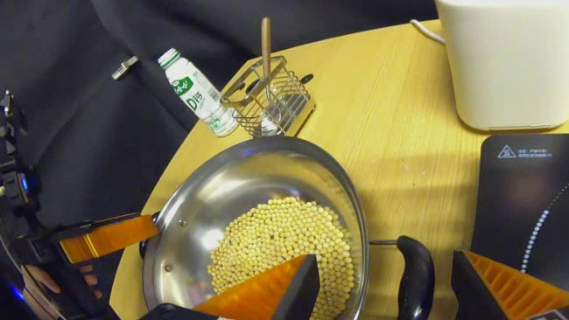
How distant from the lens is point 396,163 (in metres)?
0.28

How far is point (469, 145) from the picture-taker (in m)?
0.24

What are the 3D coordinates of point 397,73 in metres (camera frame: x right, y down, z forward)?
(0.163, -0.146, 0.376)

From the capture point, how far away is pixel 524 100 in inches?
6.96

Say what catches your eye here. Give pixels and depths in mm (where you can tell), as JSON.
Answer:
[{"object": "wire utensil holder", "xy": [269, 100]}, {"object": "white toaster", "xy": [514, 38], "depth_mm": 133}, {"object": "steel pot", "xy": [238, 182], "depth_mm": 321}, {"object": "white bottle", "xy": [194, 91], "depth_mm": 437}]

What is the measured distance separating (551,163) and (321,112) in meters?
0.32

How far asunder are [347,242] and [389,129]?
170mm

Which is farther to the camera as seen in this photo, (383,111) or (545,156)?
(383,111)

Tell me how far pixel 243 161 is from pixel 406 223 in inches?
7.17

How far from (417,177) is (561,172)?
143mm

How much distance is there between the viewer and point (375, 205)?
26.8cm

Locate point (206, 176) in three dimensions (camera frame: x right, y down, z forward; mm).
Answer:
(-93, 22, 323)

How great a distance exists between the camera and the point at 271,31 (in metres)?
0.68

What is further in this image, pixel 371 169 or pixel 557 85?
pixel 371 169

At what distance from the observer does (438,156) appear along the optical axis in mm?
257

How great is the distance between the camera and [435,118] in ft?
0.94

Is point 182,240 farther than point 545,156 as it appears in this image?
Yes

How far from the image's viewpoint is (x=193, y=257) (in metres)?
0.30
